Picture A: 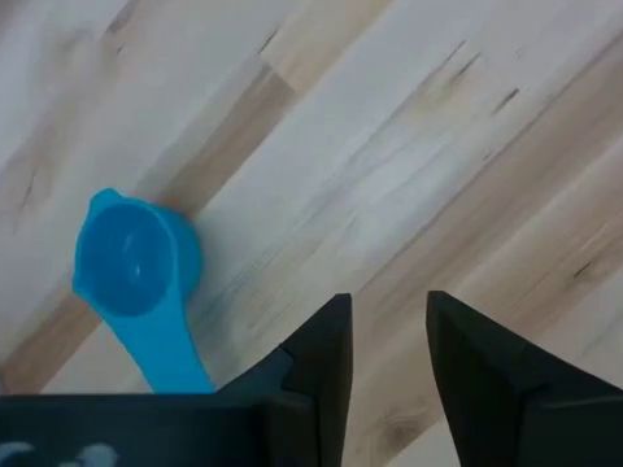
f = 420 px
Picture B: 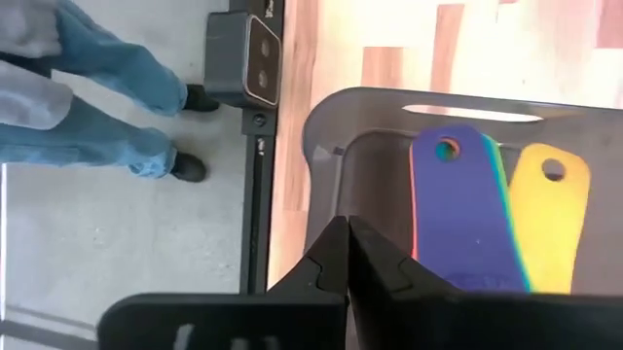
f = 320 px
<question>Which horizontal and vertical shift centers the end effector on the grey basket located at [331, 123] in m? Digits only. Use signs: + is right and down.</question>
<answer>[0.00, -0.03]</answer>
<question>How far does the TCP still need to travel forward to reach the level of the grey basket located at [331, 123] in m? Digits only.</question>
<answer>0.05</answer>
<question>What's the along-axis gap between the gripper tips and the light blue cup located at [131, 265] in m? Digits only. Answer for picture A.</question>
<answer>0.14</answer>
